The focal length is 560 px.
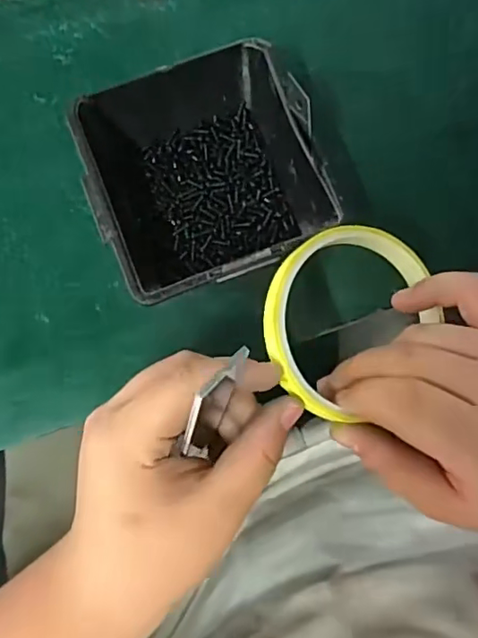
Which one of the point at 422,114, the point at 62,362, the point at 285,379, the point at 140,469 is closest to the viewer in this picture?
the point at 140,469

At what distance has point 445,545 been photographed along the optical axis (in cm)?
31.7

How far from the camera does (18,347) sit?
0.33 meters

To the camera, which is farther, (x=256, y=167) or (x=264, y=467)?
(x=256, y=167)

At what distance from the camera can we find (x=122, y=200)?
33.1 centimetres

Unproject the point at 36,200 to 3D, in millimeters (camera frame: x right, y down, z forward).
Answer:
(-127, -74, 343)

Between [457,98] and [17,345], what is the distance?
1.088ft

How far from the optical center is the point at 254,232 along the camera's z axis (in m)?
0.34

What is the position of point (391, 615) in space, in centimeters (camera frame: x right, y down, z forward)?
(7.3, 14.0, 27.7)

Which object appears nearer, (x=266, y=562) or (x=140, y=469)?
(x=140, y=469)

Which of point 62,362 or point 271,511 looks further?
point 271,511

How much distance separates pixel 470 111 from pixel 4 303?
1.090 feet

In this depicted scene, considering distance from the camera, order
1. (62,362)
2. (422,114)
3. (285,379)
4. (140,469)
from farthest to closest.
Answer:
(422,114)
(62,362)
(285,379)
(140,469)

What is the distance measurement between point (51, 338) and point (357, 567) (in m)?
0.22

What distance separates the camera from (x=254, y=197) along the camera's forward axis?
0.34 meters

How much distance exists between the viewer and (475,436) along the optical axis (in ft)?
0.70

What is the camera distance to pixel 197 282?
27.7 centimetres

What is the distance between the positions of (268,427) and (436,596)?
0.426ft

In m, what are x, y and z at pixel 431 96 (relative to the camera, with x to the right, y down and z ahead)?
(0.132, -0.153, 0.378)

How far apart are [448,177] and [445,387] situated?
21.5cm

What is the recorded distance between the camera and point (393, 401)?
217mm

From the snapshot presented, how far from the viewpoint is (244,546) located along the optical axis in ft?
1.20

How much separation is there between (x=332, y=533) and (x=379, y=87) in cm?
28.8
